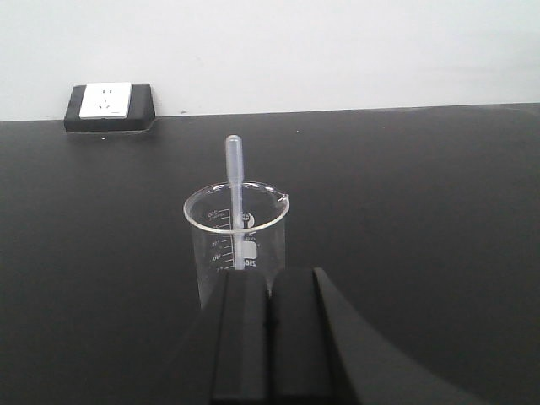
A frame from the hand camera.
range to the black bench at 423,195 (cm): 50
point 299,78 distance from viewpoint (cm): 83
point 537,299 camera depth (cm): 33
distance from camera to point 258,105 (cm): 85
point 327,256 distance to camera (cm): 39
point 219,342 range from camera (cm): 8
